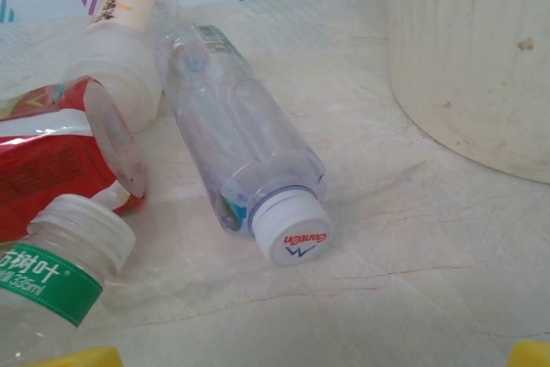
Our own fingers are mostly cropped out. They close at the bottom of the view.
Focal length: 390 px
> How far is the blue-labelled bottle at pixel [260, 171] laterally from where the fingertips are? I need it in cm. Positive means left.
2.2
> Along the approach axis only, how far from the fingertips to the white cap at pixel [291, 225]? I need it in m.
0.068
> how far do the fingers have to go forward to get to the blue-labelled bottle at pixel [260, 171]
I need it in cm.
8.8
